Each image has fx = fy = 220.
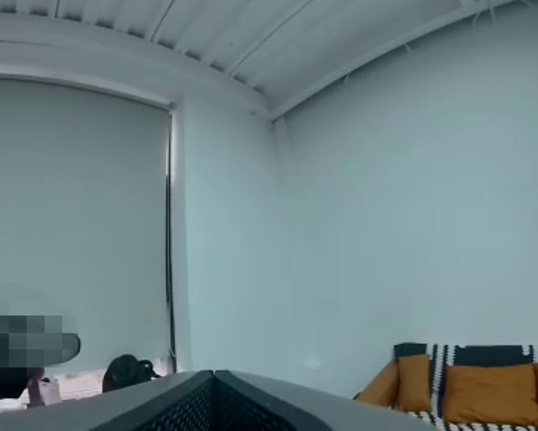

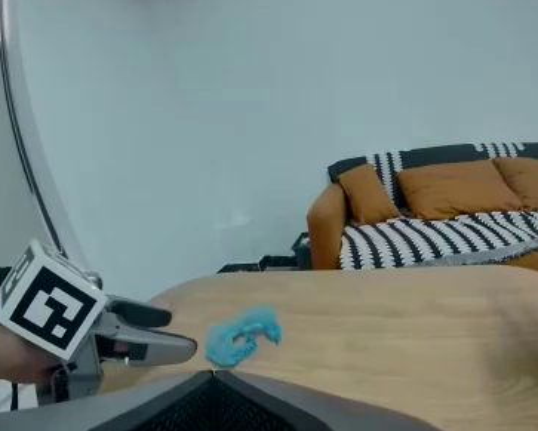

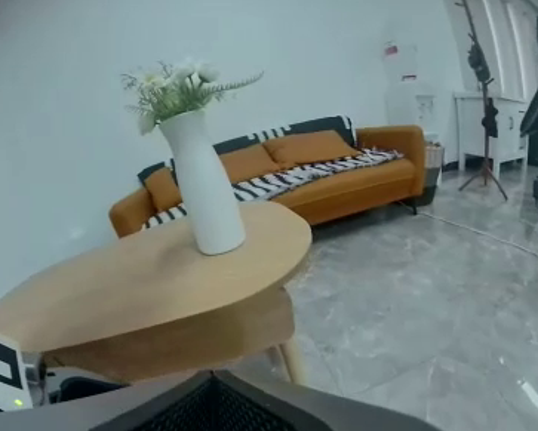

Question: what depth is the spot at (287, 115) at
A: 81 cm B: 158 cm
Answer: B

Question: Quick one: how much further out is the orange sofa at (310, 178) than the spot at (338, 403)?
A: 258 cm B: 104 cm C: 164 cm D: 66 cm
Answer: B

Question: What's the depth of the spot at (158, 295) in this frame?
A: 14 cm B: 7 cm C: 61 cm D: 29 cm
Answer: D

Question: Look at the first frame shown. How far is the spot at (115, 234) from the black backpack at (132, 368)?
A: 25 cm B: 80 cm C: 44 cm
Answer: B

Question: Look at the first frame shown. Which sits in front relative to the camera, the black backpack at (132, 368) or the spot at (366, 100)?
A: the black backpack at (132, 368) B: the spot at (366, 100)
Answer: A

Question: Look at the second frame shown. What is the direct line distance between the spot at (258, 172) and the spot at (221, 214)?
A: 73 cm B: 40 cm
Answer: B

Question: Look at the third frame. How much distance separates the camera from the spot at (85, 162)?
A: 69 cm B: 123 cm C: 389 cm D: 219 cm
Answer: B

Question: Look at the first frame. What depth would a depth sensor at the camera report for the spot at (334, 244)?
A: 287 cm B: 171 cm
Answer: B

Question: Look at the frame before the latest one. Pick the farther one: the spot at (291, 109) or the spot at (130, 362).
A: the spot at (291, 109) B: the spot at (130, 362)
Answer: A

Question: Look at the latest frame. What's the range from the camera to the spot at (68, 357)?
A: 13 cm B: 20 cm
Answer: B

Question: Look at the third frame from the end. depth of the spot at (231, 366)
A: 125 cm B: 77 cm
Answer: A

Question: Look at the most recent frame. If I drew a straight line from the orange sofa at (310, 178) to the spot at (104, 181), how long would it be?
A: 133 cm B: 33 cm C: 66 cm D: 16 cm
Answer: A

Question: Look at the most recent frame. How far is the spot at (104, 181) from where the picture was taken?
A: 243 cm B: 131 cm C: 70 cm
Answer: B

